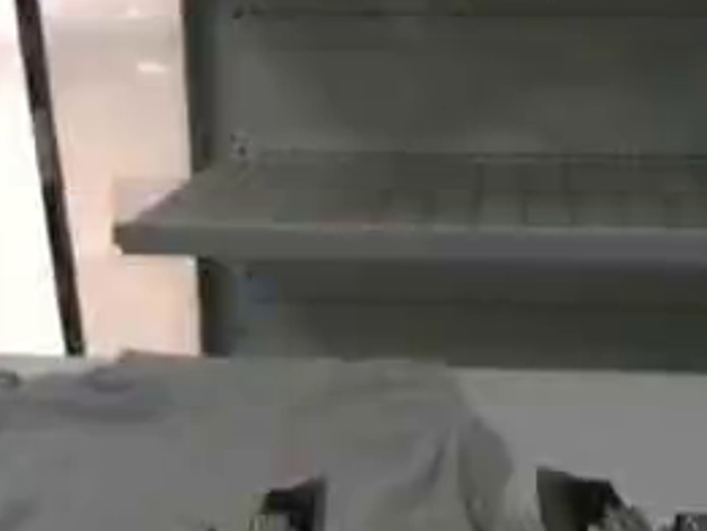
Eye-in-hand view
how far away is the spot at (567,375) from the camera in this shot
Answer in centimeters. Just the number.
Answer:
47.4
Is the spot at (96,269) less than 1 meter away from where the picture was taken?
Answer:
nope
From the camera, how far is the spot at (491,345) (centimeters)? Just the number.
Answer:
139.3
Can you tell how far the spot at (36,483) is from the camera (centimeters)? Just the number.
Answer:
38.4
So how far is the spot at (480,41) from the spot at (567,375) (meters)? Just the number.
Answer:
0.913
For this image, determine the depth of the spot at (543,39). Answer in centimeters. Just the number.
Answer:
128.4
